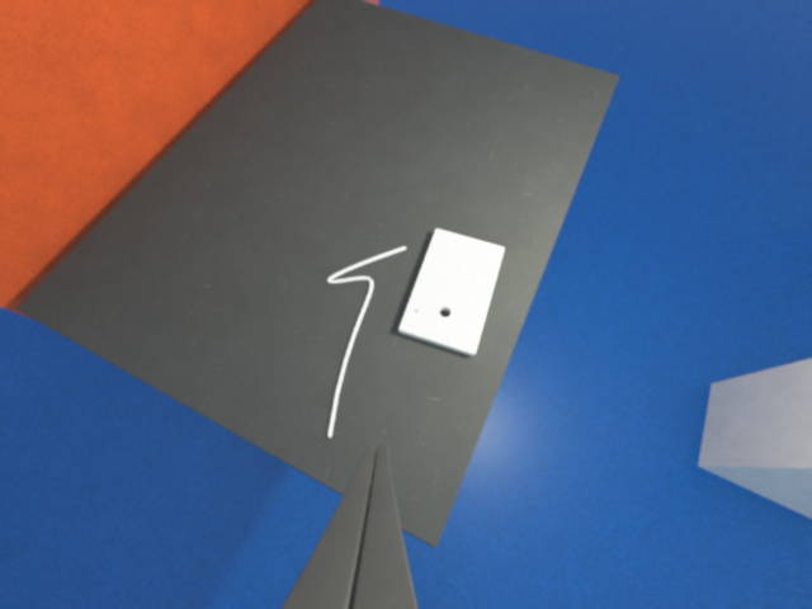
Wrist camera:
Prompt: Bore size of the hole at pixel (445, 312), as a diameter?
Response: 0.7 in

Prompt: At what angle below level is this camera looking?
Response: 67°

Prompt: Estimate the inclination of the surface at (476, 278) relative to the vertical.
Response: 90°

